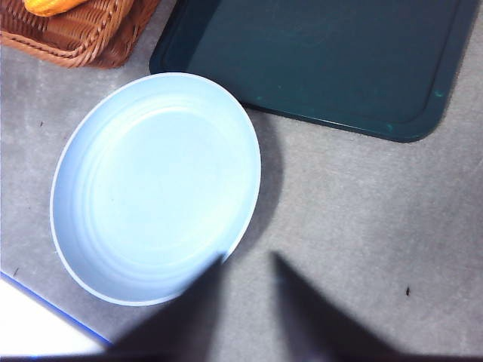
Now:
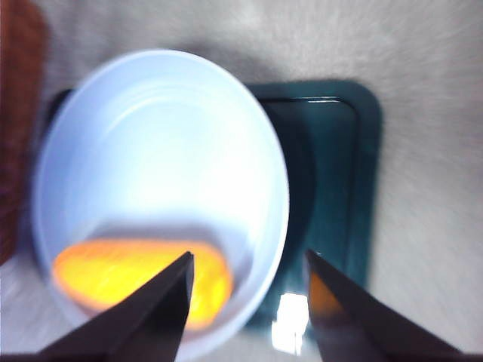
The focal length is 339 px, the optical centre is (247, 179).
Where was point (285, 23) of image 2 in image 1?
out of view
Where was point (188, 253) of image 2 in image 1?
on the gripper
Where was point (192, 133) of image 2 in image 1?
out of view
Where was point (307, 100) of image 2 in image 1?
out of view
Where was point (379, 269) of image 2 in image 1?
[462, 82]
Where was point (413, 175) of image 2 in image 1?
out of view
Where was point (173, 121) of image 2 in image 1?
out of view
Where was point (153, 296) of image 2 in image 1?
on the gripper
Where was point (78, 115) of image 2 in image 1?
out of view
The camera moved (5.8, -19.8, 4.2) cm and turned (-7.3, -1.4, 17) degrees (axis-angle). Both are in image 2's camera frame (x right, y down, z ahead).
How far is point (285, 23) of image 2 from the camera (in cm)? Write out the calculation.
Same point in image 1: out of view, so can't triangulate
Estimated depth ≈ 21.8 cm
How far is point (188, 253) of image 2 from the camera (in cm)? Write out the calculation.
Same point in image 1: it moves with the camera, so can't triangulate
Estimated depth ≈ 11.8 cm
